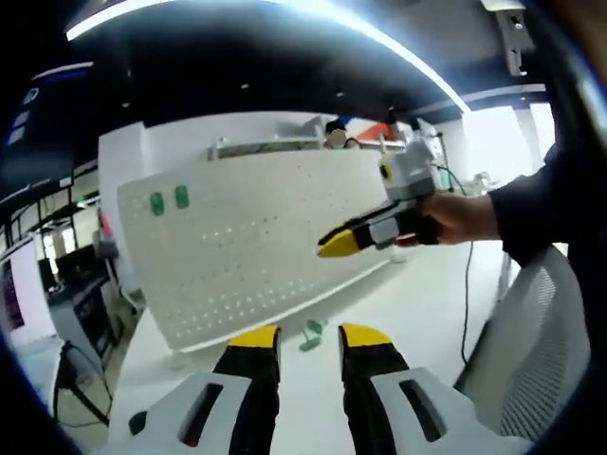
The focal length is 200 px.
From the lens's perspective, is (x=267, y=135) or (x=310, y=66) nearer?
(x=310, y=66)

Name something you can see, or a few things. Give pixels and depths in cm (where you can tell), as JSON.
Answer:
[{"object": "white table", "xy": [417, 313], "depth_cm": 34.0}, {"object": "loose green hook assembly", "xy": [311, 333], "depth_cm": 37.0}, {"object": "cable", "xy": [467, 275]}, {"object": "white pegboard mounting plate", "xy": [256, 251], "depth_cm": 40.9}, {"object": "grey mesh chair", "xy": [541, 351]}]

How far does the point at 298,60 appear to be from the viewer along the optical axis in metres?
1.902

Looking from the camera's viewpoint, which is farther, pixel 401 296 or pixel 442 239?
pixel 401 296

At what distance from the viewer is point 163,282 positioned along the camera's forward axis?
0.309m

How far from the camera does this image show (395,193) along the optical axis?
24.6 centimetres

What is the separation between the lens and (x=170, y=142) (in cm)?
210.7

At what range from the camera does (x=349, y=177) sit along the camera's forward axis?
1.739 ft

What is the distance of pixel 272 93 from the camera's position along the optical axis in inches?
94.81

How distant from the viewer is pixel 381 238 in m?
0.226

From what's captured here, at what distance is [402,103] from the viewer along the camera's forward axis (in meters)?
3.298

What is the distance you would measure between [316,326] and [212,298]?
0.216 m

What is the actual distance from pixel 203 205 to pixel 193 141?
263.6 centimetres

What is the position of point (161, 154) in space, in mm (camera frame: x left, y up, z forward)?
(1952, 1045, 2062)

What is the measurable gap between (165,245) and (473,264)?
0.758 m

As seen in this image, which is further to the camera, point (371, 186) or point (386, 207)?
point (371, 186)

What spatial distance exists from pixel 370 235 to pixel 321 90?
3253 mm

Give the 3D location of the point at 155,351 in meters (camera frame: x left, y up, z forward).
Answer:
(0.365, -0.289, 0.318)
